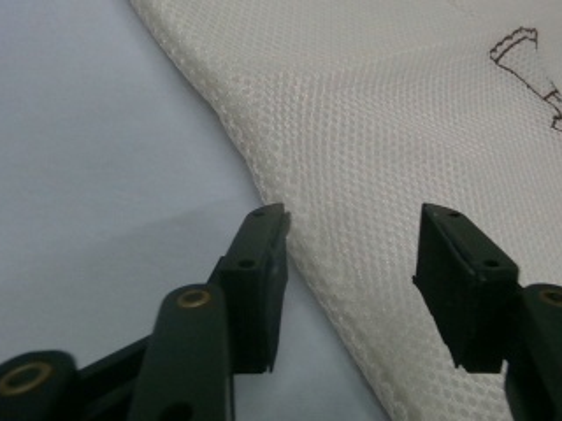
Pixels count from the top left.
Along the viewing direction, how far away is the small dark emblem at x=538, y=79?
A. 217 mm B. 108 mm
A
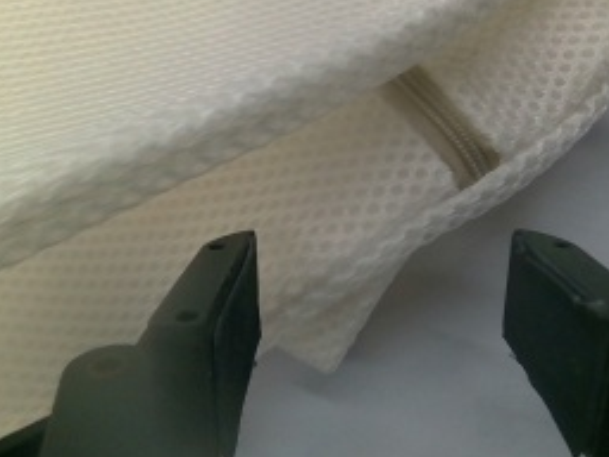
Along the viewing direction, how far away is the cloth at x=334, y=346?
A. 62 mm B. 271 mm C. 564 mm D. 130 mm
D
